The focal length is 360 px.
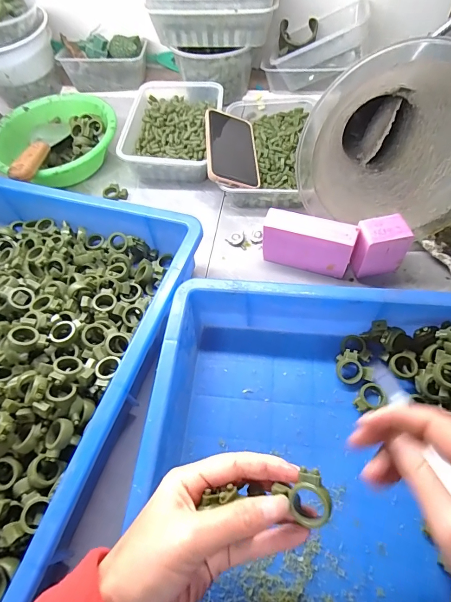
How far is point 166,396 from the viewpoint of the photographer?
320 millimetres

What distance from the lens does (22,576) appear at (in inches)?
10.17

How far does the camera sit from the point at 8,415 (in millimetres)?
320

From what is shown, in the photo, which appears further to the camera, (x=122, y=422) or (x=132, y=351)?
(x=122, y=422)

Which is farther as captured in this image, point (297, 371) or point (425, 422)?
point (297, 371)

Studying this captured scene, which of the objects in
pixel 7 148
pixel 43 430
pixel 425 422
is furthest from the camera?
pixel 7 148

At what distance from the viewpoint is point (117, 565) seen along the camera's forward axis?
0.684ft

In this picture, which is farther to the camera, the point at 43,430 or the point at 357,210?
the point at 357,210

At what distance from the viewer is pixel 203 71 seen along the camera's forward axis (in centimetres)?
61.7

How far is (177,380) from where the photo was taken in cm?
33.7

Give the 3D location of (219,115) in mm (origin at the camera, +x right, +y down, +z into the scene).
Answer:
(-9, -289, 558)

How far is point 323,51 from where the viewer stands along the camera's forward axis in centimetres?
61.3

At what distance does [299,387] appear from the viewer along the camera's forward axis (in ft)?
1.27

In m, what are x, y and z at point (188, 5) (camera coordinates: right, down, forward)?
(-0.058, -0.459, 0.555)

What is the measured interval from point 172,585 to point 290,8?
850 mm

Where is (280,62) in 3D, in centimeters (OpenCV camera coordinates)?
(9.6, -41.9, 62.8)

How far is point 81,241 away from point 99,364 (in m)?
0.20

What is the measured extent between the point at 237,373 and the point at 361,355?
0.447ft

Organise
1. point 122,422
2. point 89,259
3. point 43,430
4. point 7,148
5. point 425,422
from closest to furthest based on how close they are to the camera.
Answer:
point 425,422, point 43,430, point 122,422, point 89,259, point 7,148

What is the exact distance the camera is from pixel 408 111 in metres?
0.51

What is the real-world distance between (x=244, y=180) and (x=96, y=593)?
1.523ft

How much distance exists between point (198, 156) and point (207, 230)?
0.12m

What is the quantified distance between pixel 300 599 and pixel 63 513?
0.675 feet
